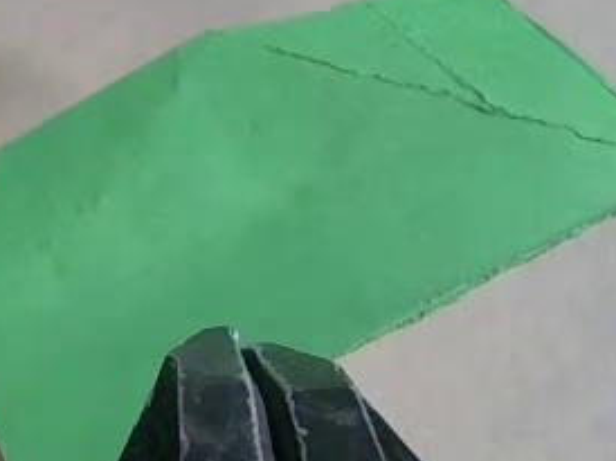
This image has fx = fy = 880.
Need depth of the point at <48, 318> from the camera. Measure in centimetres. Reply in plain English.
The camera is 18.5 centimeters from the point at <48, 318>.
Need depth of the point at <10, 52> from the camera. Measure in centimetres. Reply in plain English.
The camera is 25.9 centimeters from the point at <10, 52>.
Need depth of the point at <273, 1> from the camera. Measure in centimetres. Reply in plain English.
The camera is 24.9 centimeters from the point at <273, 1>.
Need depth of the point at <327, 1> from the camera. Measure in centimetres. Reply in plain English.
The camera is 24.4 centimeters from the point at <327, 1>.
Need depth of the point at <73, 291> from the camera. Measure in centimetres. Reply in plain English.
The camera is 18.9 centimeters from the point at <73, 291>.
